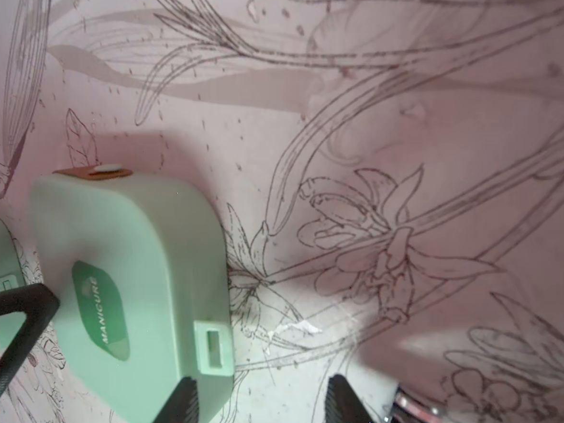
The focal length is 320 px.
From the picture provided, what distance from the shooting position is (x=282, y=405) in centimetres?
12.8

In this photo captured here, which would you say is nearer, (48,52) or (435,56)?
(435,56)

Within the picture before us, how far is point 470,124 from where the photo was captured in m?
0.07

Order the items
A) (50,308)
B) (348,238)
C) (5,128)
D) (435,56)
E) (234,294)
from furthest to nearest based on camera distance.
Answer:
(5,128) > (50,308) > (234,294) > (348,238) > (435,56)

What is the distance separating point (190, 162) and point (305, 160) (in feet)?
0.17

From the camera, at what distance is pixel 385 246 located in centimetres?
9.1

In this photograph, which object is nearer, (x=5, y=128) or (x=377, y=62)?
(x=377, y=62)

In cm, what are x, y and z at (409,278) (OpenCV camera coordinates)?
(3.5, 1.7, 9.0)

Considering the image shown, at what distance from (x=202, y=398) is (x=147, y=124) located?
105 mm

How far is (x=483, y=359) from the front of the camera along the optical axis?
0.09 metres

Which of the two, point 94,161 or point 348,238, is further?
point 94,161

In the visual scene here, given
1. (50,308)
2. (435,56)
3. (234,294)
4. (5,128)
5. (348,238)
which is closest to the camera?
(435,56)

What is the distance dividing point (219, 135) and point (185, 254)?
41mm

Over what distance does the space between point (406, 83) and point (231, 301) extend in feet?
0.31

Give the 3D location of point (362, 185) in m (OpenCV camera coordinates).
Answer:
(0.022, -0.007, 0.091)

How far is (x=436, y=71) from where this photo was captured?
76 millimetres

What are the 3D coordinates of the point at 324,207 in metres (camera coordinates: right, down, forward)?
(0.012, -0.001, 0.098)

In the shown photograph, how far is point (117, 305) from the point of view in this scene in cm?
12.6

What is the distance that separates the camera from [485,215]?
78mm

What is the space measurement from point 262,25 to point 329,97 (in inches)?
1.17

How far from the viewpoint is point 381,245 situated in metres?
0.09

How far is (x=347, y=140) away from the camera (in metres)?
0.09
